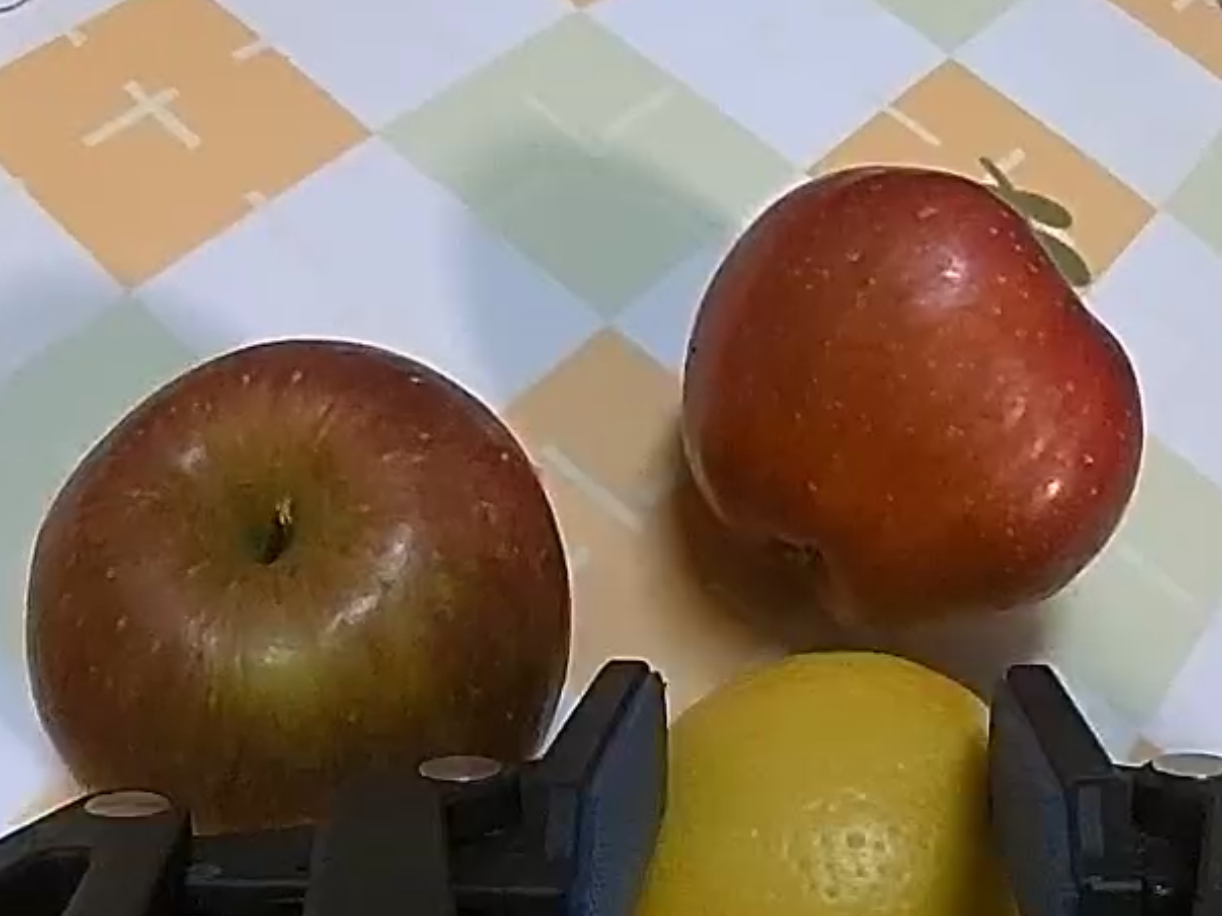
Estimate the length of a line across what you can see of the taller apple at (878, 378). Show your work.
Actual span ≈ 6.6 cm
Opposite edges: (740, 240), (1076, 577)
Span in pixels = √((1076 - 740)² + (577 - 240)²) = 476 px
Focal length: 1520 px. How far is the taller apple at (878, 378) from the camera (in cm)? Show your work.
Distance from the camera = focal length × actual span / span in pixels = 1520 × 6.6 / 476 = 21.1 cm
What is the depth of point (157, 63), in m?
0.252
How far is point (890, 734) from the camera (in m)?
0.159
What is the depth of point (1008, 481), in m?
0.200
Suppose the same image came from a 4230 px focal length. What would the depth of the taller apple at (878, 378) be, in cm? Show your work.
Distance from the camera = focal length × actual span / span in pixels = 4230 × 6.6 / 476 = 58.7 cm
